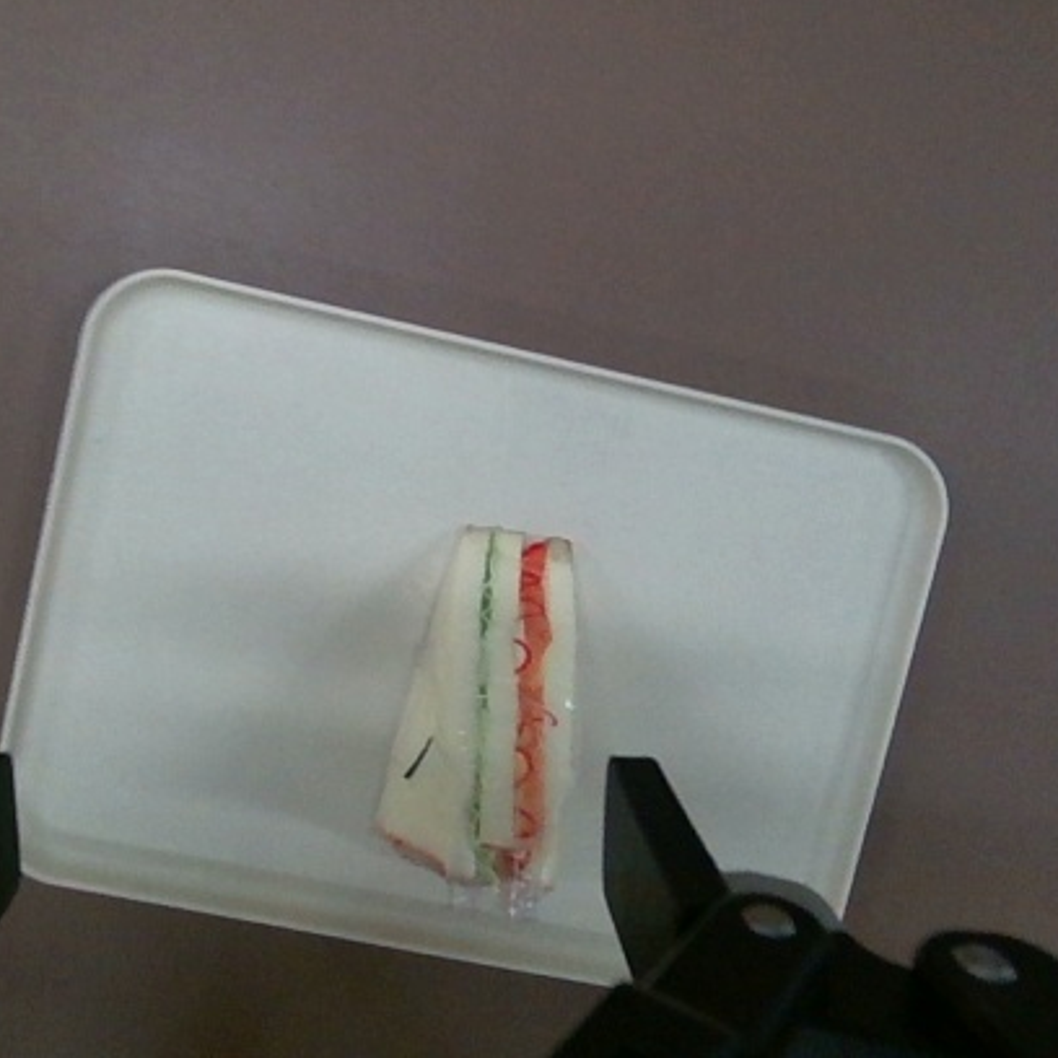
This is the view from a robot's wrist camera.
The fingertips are 10.5in off the tabletop.
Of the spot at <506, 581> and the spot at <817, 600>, the spot at <817, 600> is lower.
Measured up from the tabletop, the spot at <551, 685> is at 2.4in.
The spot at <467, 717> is 2.5in above the tabletop.
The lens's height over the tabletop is 16.8in.
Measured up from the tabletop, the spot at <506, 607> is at 1.4in.
